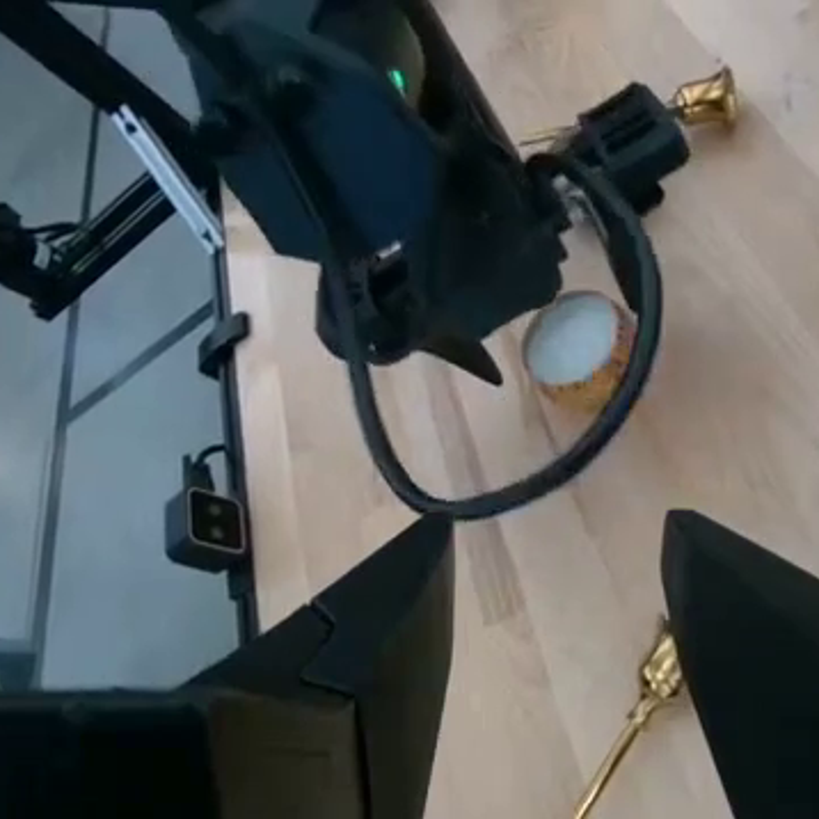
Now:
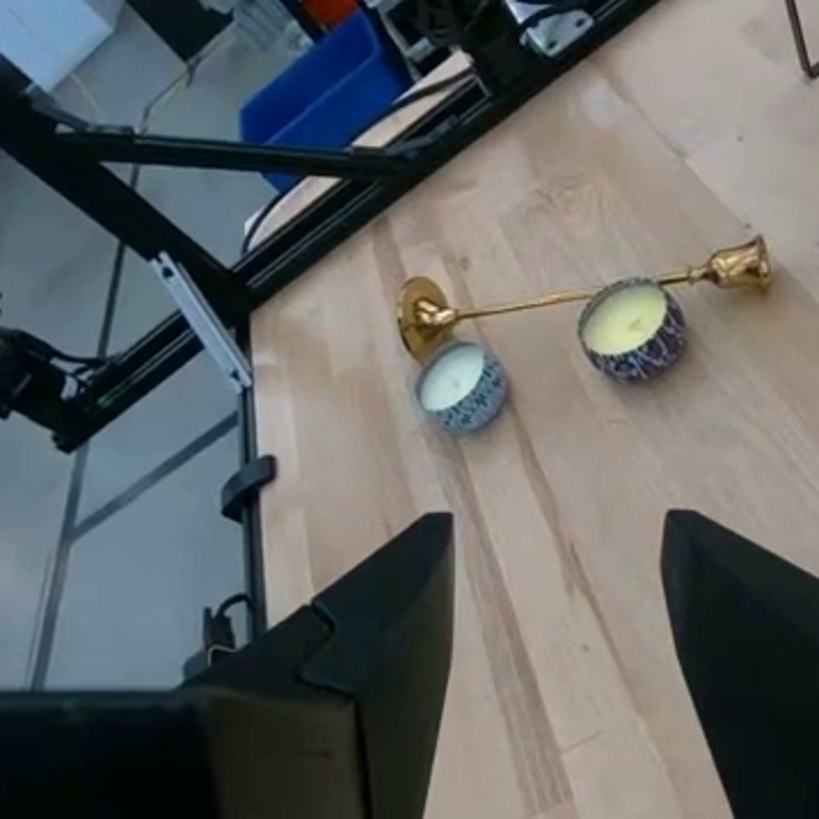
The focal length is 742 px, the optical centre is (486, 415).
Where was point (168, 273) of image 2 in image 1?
[131, 128]
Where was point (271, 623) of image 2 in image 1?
[249, 470]
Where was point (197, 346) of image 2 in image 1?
[168, 208]
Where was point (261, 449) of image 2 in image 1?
[235, 308]
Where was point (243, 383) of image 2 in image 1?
[215, 244]
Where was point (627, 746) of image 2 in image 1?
[577, 563]
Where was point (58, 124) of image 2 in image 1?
out of view
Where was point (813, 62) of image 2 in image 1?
out of view
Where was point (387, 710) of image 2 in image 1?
on the gripper
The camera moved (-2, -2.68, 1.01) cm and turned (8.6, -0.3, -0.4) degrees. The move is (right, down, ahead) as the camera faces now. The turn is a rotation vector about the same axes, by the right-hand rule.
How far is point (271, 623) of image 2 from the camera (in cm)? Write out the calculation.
Match in image 1: (249, 470)
Lens distortion: small
Corrected for the turn = (249, 470) rotated by (-8.6, 0.3, 0.4) degrees = (247, 582)
Shift in y = 582 - 623 = -41 px
Pixels from centre = 582 - 415 = 167 px
Depth = (focal length × move down - pixels from centre × move ahead) / shift = (742 × (-2.68) - 167 × 1.01) / (-41) = (-1988.56 - 168.67) / (-41) = -2157.23 / (-41) = 52.6 cm
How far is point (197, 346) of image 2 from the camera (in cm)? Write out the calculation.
Match in image 1: (168, 208)
Lens distortion: small
Corrected for the turn = (168, 208) rotated by (-8.6, 0.3, 0.4) degrees = (183, 322)
Shift in y = 322 - 346 = -24 px
Pixels from centre = 322 - 415 = -93 px
Depth = (focal length × move down - pixels from centre × move ahead) / shift = (742 × (-2.68) - (-93) × 1.01) / (-24) = (-1988.56 - (-93.93)) / (-24) = -1894.63 / (-24) = 78.9 cm
